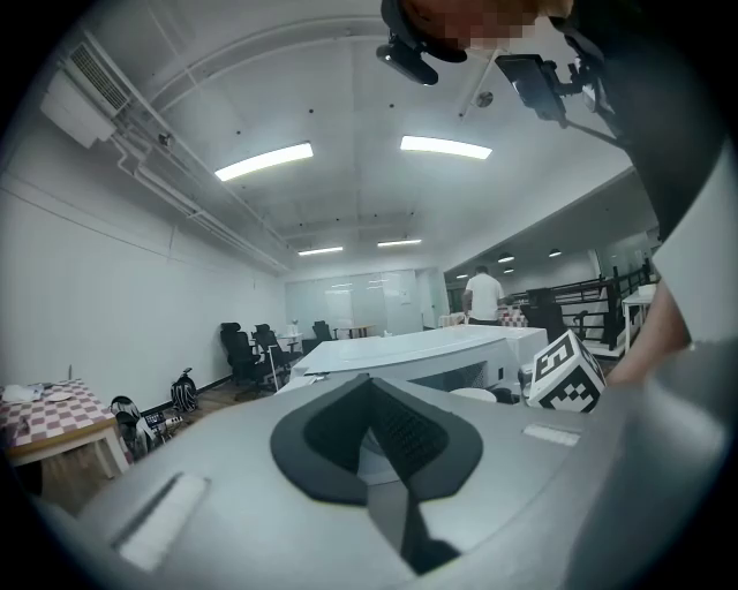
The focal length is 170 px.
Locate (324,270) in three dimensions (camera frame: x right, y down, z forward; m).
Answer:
(-1.505, -0.752, 5.865)

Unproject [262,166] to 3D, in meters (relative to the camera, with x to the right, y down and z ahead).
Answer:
(-1.232, -1.464, 1.578)

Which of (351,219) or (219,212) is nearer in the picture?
(219,212)

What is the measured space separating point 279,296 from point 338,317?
2.168 m

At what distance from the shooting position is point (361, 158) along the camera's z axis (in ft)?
8.938

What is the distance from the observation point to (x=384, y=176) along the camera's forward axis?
330.1 cm

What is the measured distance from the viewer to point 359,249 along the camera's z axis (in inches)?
235.44

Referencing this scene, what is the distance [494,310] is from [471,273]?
541.1 centimetres

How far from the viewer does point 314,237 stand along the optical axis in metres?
5.553

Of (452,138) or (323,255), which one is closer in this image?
(452,138)

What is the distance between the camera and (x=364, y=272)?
5900 millimetres

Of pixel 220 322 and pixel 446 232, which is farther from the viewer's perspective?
pixel 446 232

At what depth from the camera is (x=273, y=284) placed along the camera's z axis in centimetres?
530.2

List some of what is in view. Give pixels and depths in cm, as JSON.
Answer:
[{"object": "person", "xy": [482, 294], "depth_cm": 204.8}]

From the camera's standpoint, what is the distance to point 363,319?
18.658ft

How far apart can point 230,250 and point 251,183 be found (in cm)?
161.1

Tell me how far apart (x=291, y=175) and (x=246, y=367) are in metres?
3.539

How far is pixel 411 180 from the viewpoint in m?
3.457
